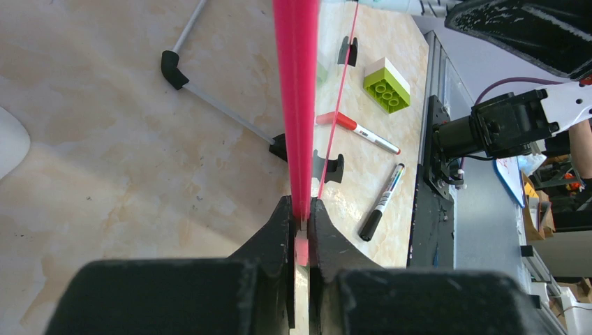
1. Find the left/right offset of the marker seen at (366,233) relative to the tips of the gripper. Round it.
Right: 7cm.
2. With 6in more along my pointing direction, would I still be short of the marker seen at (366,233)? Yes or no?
No.
